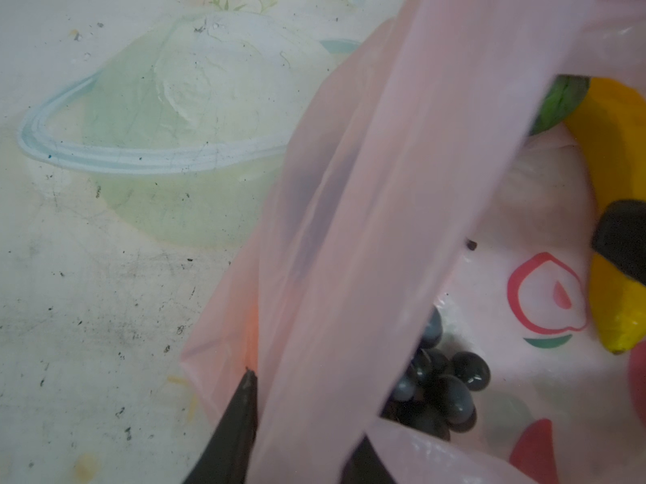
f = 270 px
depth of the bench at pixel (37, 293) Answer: 14.4 centimetres
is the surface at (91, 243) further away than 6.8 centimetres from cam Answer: Yes
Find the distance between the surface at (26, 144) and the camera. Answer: 16.6 centimetres
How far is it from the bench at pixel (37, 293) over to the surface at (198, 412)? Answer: 11.7 centimetres
